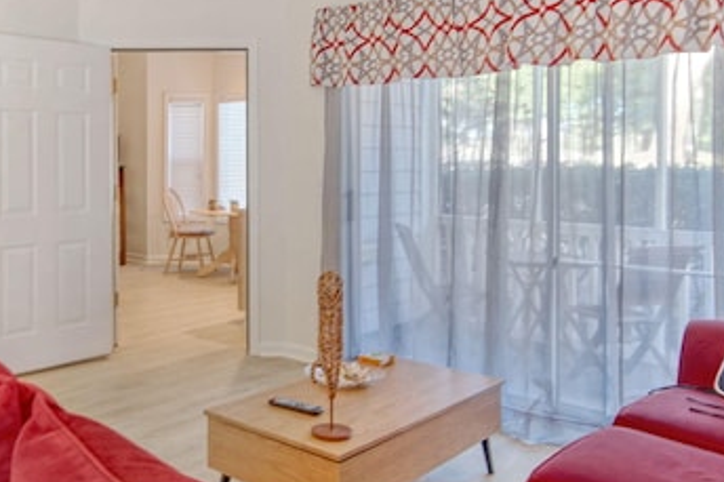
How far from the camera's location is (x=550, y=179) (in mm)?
3680

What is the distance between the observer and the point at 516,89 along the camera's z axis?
3782 mm

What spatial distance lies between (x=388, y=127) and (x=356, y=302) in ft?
3.45

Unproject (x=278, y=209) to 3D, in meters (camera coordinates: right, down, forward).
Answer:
(-0.55, -0.21, 4.91)

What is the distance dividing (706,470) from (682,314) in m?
1.42

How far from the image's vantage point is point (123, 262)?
29.4 ft

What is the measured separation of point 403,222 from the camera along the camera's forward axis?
14.0 feet

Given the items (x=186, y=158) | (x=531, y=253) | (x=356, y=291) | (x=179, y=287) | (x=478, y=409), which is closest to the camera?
(x=478, y=409)

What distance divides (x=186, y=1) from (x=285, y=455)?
3.37 metres

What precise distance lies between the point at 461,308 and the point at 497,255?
367 mm

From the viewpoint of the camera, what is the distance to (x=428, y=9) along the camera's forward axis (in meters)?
4.06

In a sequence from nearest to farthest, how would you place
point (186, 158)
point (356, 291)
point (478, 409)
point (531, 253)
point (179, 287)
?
point (478, 409)
point (531, 253)
point (356, 291)
point (179, 287)
point (186, 158)

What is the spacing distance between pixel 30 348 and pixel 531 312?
9.41 ft

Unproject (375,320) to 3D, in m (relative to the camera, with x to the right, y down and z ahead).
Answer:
(0.07, 0.47, 4.47)

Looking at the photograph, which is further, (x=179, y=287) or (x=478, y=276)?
(x=179, y=287)

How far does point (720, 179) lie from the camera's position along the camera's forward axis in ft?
10.6

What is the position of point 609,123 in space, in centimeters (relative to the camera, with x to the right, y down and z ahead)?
(109, -52, 350)

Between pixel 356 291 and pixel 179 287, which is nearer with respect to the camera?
pixel 356 291

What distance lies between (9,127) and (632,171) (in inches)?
131

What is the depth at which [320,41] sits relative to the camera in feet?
15.0

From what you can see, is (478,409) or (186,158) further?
(186,158)

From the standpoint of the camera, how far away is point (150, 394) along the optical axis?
398 centimetres

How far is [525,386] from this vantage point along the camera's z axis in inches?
149
